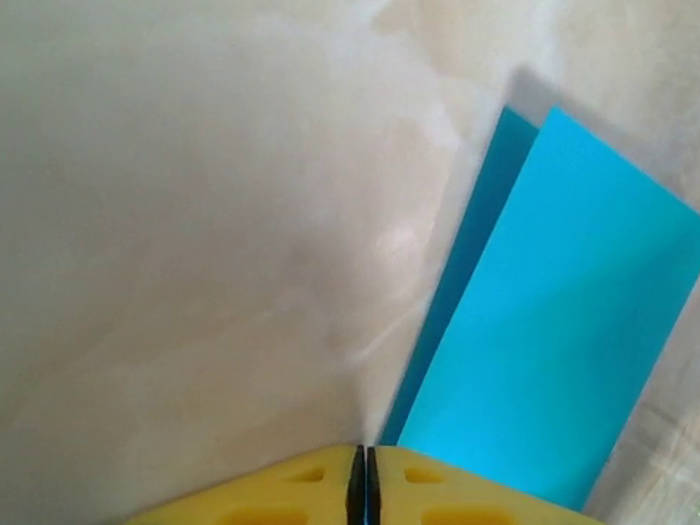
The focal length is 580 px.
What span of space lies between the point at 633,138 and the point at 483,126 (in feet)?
0.175

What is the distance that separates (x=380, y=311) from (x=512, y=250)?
31 mm

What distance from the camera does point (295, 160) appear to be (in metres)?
0.069

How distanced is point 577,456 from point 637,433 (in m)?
0.066

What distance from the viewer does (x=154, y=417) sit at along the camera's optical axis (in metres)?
0.067

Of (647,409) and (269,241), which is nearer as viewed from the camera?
(269,241)

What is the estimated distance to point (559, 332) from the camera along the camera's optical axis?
0.391 feet

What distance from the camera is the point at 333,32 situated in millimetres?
67

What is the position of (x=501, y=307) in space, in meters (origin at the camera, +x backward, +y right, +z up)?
(-0.105, 0.028, -0.008)

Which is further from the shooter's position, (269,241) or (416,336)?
(416,336)

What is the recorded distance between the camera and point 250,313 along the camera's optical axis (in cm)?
7.2

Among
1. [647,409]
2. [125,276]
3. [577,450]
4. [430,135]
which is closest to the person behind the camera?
[125,276]

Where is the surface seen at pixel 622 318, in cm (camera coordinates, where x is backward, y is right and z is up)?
(-13.6, 6.5, -1.4)

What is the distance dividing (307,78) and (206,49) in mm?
13

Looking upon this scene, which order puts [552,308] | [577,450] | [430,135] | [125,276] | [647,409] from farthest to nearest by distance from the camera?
[647,409], [577,450], [552,308], [430,135], [125,276]

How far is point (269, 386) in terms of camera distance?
78 mm

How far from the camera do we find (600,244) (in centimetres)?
12.0

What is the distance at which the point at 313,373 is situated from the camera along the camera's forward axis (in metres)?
0.082

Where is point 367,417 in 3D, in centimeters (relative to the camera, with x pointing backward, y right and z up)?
(-9.4, 0.3, -2.5)

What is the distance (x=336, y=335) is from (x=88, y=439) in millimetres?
34

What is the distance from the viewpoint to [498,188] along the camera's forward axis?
0.318 feet

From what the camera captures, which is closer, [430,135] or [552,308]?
[430,135]
